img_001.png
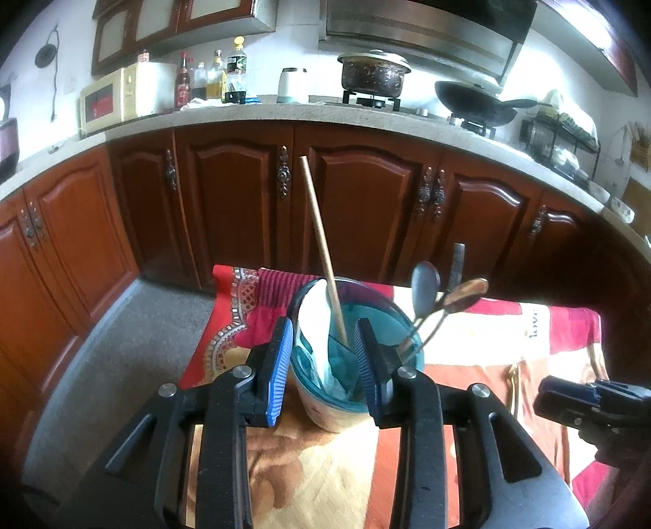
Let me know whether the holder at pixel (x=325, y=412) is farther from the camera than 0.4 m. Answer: Nope
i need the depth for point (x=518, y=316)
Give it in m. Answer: Around 0.334 m
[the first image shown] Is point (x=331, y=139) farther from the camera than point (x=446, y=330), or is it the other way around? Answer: Point (x=331, y=139)
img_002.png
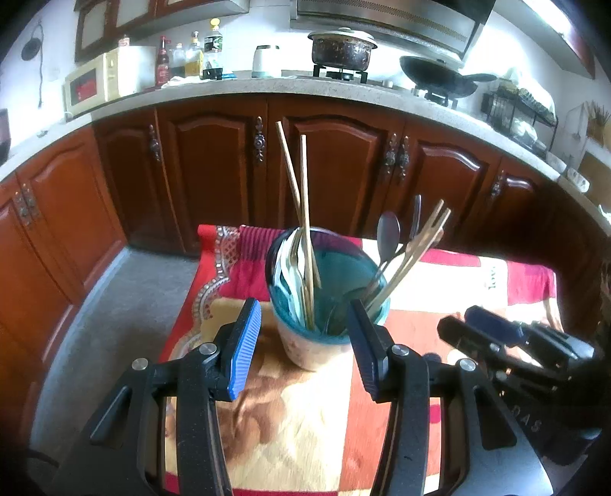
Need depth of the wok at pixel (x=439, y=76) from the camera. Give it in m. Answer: Around 0.560 m
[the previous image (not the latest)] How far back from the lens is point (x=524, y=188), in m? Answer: Around 0.563 m
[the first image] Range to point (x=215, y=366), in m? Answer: Around 0.296 m
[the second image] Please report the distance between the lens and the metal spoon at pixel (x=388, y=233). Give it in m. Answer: Around 0.222 m
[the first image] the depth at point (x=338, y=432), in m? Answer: Around 0.236 m
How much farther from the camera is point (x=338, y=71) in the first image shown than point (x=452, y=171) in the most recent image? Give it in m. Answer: 0.259 m
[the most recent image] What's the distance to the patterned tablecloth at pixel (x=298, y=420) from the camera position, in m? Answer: Around 0.218 m
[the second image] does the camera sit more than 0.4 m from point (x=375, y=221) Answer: Yep
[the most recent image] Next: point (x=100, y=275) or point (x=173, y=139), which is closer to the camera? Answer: Point (x=173, y=139)
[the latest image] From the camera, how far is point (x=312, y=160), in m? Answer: Around 0.692 m
